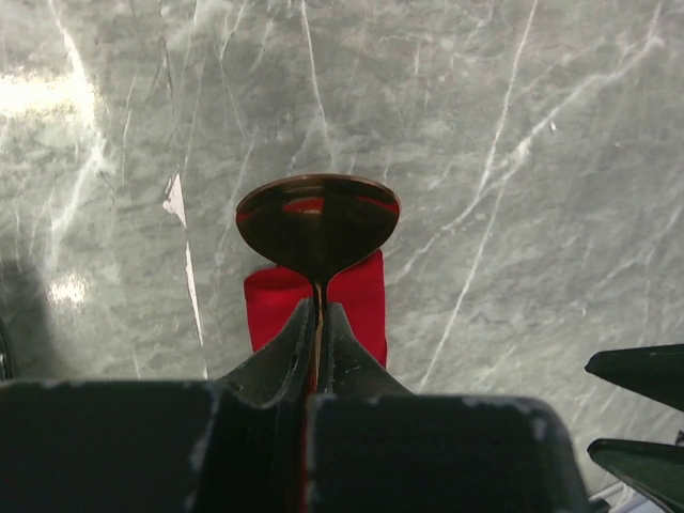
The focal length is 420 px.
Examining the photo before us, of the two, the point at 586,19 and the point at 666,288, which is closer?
the point at 586,19

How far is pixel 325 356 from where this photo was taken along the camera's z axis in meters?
0.094

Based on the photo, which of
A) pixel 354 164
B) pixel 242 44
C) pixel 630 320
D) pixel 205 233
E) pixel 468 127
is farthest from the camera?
pixel 630 320

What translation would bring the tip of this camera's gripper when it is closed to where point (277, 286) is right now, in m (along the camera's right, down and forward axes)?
(-0.029, -0.002, 0.083)

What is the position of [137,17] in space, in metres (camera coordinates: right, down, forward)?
(-0.090, -0.107, 0.183)

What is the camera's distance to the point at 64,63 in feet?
0.583

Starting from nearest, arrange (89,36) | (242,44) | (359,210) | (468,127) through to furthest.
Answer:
(359,210), (89,36), (242,44), (468,127)

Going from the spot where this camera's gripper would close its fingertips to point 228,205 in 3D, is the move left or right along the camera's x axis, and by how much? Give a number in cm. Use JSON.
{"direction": "left", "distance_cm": 5.5}

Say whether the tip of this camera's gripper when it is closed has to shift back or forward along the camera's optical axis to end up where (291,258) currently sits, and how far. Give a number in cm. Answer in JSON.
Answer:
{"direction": "back", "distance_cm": 1.8}

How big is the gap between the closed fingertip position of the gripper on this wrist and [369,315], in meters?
0.115

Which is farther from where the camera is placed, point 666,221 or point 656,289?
point 656,289

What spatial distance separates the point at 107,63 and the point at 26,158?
0.055 metres

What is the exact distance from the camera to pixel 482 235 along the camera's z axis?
12.08 inches

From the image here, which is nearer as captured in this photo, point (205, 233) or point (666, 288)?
point (205, 233)

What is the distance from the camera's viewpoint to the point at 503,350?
359 millimetres

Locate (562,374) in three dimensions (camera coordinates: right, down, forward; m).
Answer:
(0.219, 0.114, 0.409)

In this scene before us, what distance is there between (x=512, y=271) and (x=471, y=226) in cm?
6.3

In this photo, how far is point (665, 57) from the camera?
32.4 centimetres

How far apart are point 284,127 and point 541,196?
0.679 ft

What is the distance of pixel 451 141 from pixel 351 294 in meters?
0.119

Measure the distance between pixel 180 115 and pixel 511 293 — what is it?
0.902 feet

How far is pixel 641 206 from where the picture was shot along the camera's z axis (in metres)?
0.374

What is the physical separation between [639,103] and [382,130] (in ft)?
0.766

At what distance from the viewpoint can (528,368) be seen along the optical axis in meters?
0.382

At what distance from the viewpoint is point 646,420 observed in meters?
0.520

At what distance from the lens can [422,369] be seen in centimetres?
32.6

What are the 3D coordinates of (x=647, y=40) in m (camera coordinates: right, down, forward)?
(0.230, -0.164, 0.310)
